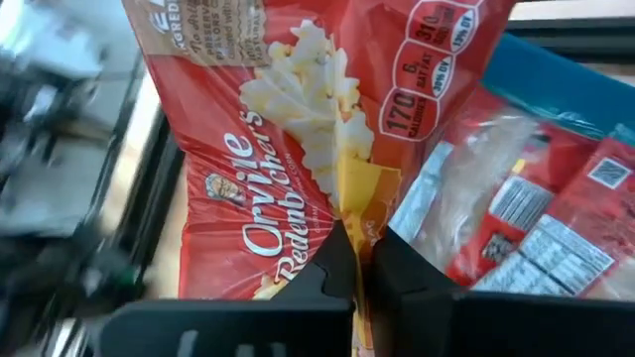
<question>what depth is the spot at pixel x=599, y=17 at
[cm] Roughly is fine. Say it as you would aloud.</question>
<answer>Nineteen centimetres.</answer>
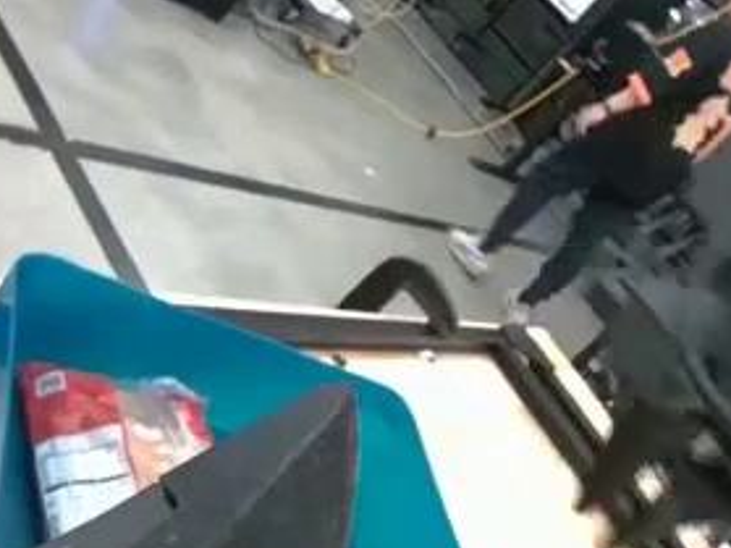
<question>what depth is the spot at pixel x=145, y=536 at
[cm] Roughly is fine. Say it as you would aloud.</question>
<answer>Seven centimetres.</answer>
